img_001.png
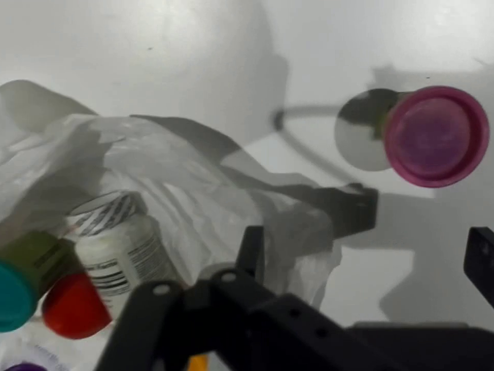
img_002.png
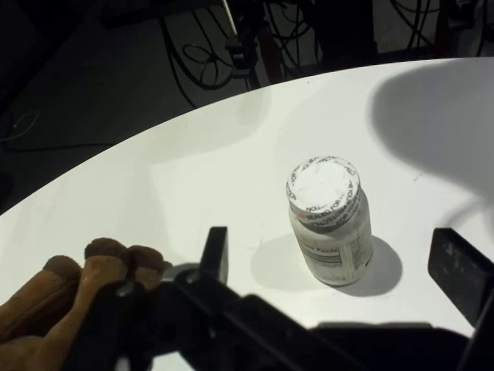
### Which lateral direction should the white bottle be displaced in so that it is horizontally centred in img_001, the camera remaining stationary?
right

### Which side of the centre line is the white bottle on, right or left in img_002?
right

